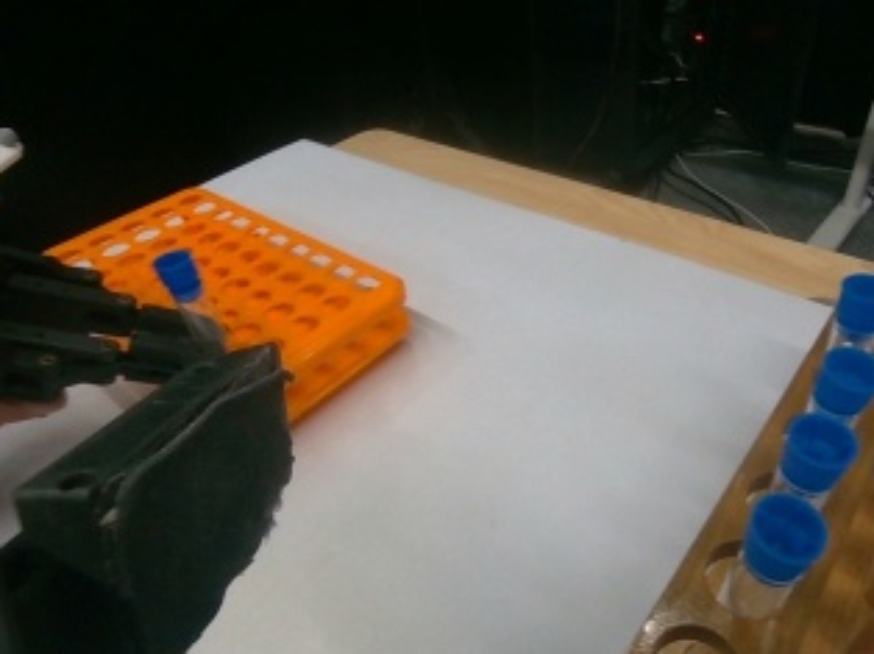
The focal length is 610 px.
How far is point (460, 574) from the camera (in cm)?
26.3
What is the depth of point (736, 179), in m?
1.841
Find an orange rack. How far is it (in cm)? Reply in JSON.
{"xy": [304, 299], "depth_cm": 34.6}
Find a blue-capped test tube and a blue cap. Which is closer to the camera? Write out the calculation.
Blue-capped test tube: pixel (867, 299), depth: about 19.3 cm
Blue cap: pixel (783, 544), depth: about 13.4 cm
Depths: 13.4 < 19.3
Closer to the camera: blue cap
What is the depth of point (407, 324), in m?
0.372
